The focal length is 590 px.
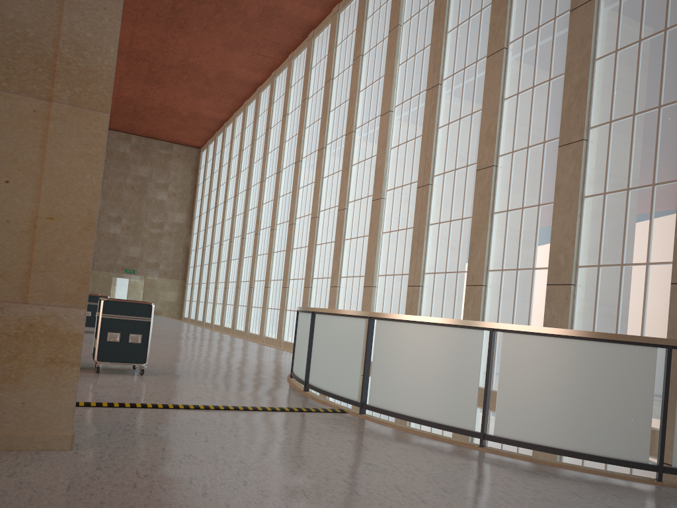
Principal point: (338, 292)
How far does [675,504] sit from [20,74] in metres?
8.11

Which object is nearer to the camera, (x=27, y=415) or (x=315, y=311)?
(x=27, y=415)

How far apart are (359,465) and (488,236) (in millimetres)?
11709

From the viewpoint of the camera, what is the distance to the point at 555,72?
15.4 meters

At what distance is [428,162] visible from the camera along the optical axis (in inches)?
797

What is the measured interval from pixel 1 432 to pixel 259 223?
32804 millimetres

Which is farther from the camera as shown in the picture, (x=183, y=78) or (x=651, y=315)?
(x=183, y=78)

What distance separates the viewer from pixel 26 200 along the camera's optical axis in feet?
19.3

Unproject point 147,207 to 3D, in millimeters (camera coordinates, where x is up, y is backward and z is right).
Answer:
(8414, -57932, -18952)

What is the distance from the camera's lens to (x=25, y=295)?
5869 millimetres

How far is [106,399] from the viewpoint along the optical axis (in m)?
9.04

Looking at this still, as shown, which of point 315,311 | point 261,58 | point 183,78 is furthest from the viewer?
point 183,78

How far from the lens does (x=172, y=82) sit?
1672 inches

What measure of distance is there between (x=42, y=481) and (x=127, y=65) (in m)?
41.0

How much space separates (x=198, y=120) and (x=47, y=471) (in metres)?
49.3

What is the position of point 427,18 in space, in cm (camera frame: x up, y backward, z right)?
(1009, -2160, 328)

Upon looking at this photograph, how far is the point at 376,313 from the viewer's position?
9825 mm

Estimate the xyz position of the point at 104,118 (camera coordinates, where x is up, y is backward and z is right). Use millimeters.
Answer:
(1822, -6142, -2461)

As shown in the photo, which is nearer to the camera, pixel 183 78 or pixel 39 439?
pixel 39 439

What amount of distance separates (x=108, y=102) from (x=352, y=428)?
5458 millimetres

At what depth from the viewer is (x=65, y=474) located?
5.19 m

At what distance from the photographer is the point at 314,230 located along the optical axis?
95.6 ft

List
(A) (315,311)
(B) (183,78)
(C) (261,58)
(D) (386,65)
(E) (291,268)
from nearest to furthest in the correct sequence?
(A) (315,311)
(D) (386,65)
(E) (291,268)
(C) (261,58)
(B) (183,78)
